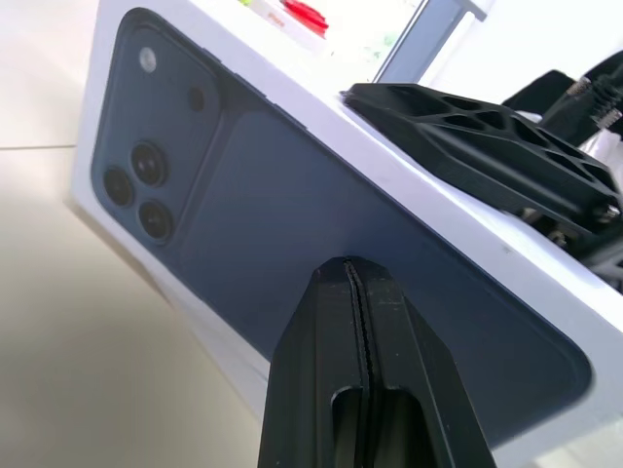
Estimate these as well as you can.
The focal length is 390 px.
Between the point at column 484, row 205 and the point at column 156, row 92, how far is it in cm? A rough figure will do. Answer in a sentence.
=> The direct distance between the point at column 156, row 92 and the point at column 484, row 205 works out to 10 cm.
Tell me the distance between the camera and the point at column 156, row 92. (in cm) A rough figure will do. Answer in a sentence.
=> Relative to the camera, the point at column 156, row 92 sits at a depth of 12 cm.
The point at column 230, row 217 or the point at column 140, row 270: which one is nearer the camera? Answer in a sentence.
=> Measured from the camera, the closer of the point at column 230, row 217 and the point at column 140, row 270 is the point at column 230, row 217.
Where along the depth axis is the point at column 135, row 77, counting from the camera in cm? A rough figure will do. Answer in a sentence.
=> From the viewpoint of this photo, the point at column 135, row 77 is 12 cm away.
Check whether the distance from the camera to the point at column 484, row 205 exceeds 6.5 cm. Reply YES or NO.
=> YES
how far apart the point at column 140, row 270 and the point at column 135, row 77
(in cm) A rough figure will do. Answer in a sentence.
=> The Euclidean distance from the point at column 140, row 270 to the point at column 135, row 77 measures 8 cm.
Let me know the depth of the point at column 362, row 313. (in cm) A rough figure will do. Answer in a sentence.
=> From where the picture was taken, the point at column 362, row 313 is about 7 cm away.
